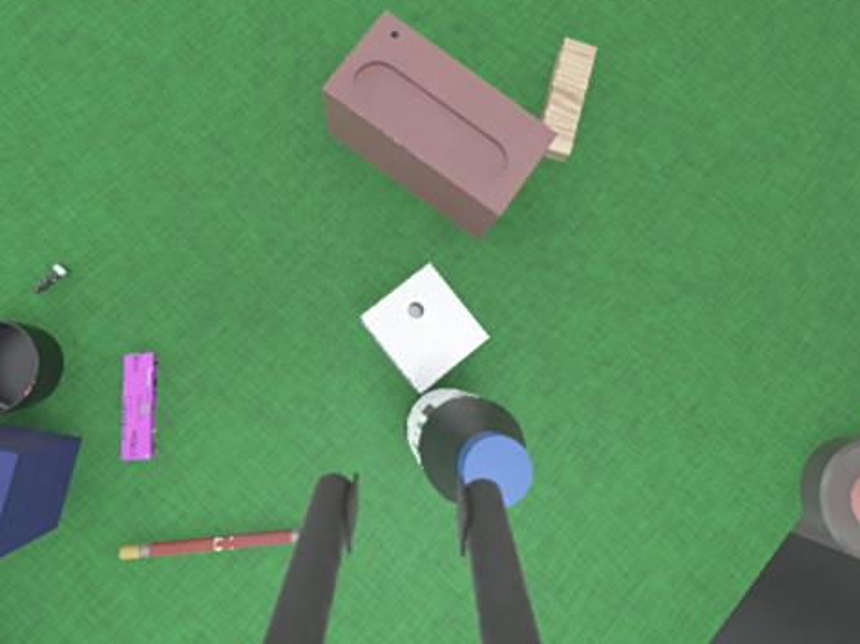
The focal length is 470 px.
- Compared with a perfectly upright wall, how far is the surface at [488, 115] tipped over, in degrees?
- 90°
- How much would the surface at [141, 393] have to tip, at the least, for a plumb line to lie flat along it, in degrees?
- 88°
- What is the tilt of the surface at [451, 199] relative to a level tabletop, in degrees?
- 90°
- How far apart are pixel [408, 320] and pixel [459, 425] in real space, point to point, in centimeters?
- 10.0 centimeters
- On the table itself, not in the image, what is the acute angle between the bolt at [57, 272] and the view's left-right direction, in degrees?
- 45°
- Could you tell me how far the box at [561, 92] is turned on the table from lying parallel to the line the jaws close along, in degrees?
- 76°
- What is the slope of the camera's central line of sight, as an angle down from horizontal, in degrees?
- 81°
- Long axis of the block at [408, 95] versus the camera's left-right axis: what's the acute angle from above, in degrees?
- 35°
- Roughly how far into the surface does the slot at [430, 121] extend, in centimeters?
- 0.5 centimeters
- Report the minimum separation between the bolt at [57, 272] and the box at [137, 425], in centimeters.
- 7.1 centimeters
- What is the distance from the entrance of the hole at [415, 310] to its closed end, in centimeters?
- 2.2 centimeters
